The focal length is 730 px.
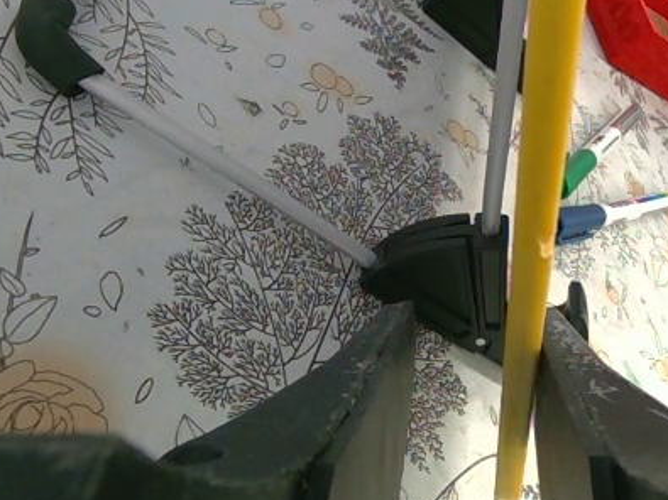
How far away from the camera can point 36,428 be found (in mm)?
140

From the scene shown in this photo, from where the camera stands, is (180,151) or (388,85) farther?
(388,85)

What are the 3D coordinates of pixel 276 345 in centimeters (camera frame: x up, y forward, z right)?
(-2.2, 17.7, -1.3)

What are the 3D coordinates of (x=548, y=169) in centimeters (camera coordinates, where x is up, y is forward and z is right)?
(1.0, 8.5, 2.6)

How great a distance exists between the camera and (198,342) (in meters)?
0.166

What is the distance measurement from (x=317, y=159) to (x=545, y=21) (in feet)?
0.481

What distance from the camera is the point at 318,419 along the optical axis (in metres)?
0.087

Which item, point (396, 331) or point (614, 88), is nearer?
point (396, 331)

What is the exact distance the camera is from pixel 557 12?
0.238 ft

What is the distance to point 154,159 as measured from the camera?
0.183m

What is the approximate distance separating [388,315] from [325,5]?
15.7cm

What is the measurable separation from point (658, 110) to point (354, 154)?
28.6 cm

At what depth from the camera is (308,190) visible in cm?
20.9

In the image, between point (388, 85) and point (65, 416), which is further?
point (388, 85)

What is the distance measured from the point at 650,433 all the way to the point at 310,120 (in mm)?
164

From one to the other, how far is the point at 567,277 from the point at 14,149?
0.623ft

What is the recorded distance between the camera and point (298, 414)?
0.089 m

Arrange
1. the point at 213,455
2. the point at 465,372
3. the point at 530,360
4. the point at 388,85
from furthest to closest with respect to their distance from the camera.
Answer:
the point at 388,85 > the point at 465,372 > the point at 530,360 > the point at 213,455

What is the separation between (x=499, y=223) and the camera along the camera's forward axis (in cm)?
19.4

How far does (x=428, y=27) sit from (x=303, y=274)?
149 millimetres

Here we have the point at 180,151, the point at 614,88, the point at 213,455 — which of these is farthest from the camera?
the point at 614,88

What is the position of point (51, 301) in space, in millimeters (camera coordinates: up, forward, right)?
(-10, 152, -53)

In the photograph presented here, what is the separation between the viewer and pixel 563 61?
0.250ft
